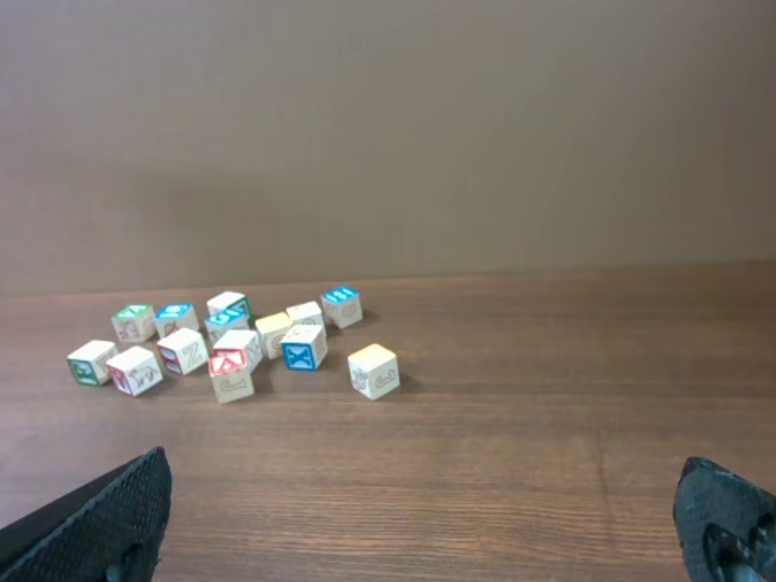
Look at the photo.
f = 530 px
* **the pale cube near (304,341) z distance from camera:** 18.0 inches
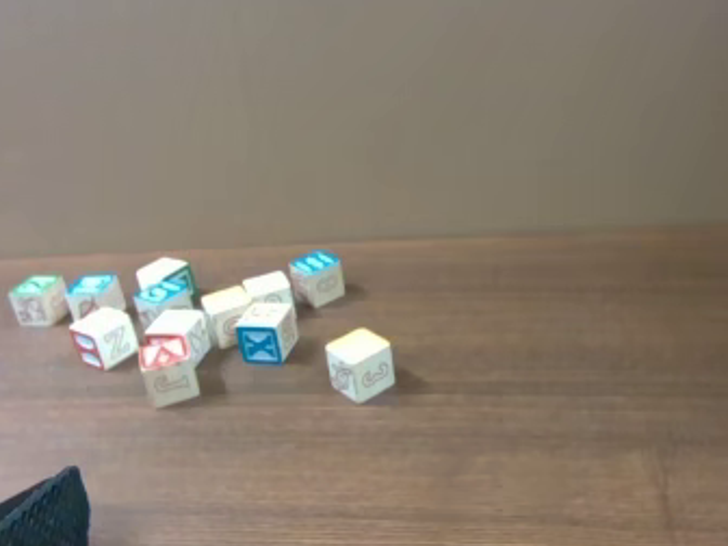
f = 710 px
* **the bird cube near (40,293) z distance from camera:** 21.2 inches
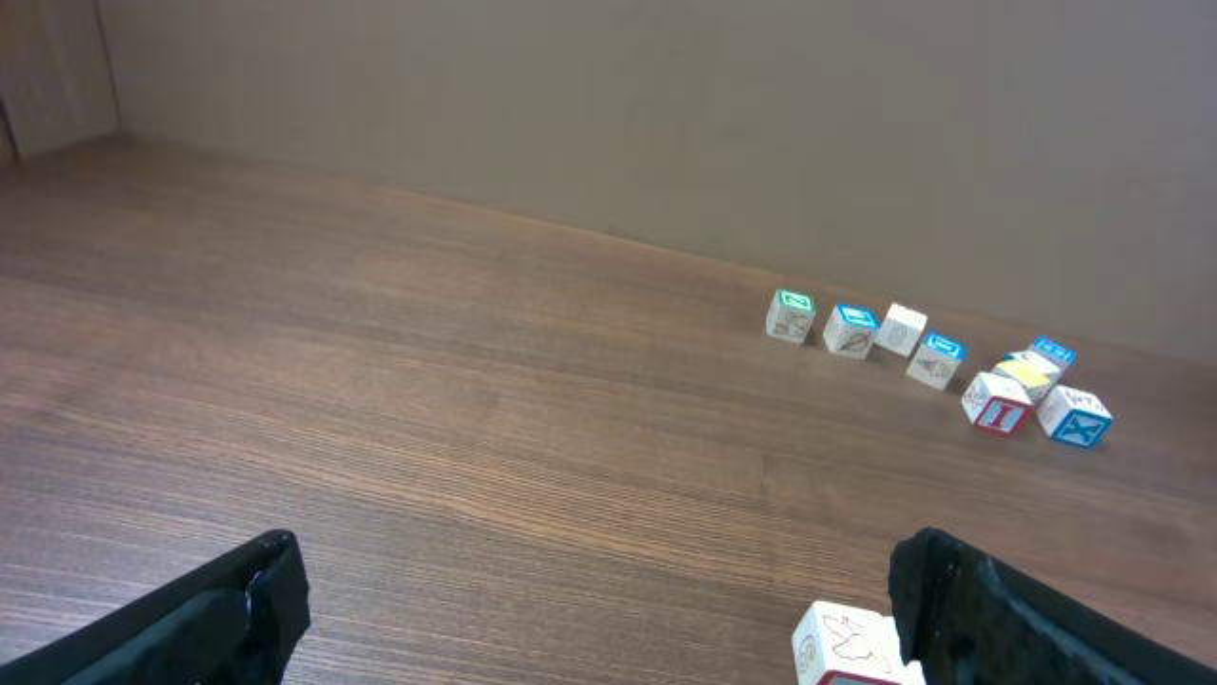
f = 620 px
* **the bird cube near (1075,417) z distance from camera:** 17.4 inches
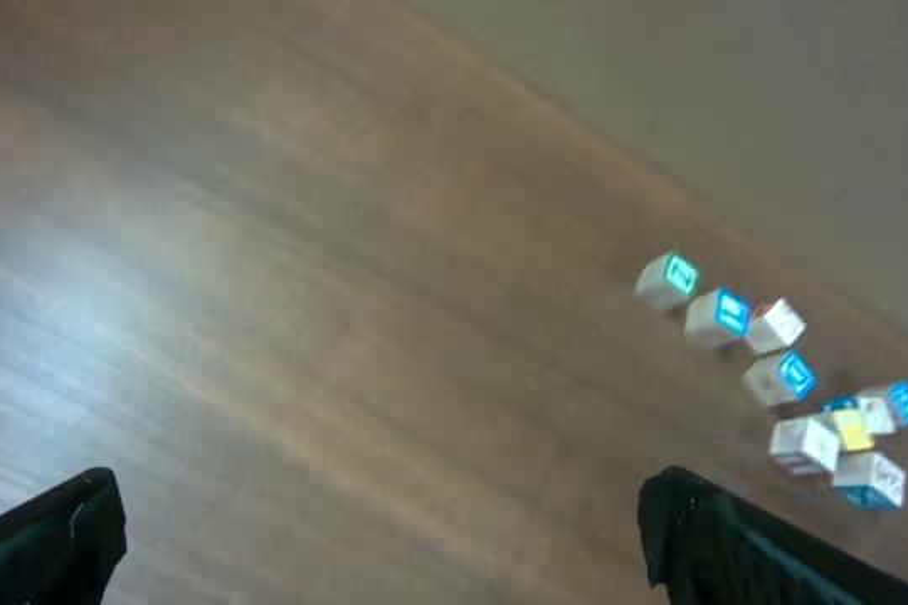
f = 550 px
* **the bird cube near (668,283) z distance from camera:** 16.7 inches
